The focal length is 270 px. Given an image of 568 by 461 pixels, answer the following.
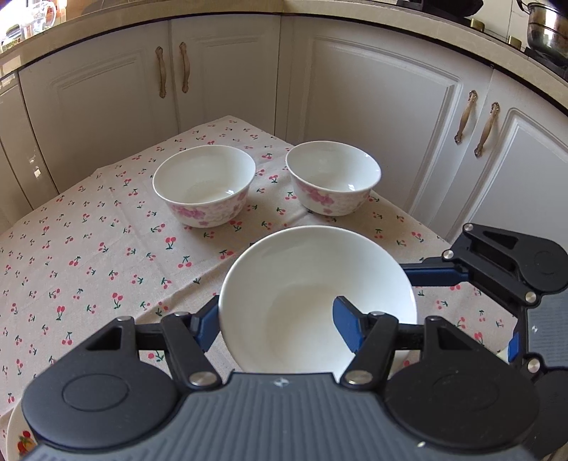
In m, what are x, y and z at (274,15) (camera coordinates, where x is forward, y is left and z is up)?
(0.598, 0.021, 0.685)

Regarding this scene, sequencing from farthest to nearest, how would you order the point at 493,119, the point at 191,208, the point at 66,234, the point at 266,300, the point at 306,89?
the point at 306,89, the point at 493,119, the point at 66,234, the point at 191,208, the point at 266,300

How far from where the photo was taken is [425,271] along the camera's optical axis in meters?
0.144

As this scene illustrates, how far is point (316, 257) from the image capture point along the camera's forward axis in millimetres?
176

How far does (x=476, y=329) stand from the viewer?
0.662ft

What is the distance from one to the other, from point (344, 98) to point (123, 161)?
0.604 metres

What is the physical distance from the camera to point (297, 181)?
26.5 cm

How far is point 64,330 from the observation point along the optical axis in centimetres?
18.2

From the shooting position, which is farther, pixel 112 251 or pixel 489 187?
pixel 489 187

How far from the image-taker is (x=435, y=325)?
0.282 ft

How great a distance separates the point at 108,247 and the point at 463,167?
2.324 ft

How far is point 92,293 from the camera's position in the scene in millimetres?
214

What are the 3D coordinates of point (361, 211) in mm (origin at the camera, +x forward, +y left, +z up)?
(307, -96, 33)

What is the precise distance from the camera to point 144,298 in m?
0.218

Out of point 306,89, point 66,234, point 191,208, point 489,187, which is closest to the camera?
point 191,208

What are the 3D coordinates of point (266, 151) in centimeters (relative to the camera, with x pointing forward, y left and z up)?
(38.9, 2.3, 13.3)

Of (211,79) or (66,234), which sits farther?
(211,79)

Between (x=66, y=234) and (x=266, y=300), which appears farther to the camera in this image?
(x=66, y=234)

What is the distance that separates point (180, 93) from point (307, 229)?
2.065 ft

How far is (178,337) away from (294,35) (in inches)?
34.26

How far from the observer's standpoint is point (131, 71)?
1.488 ft

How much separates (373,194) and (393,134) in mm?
406

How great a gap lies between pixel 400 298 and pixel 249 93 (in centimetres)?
80.4
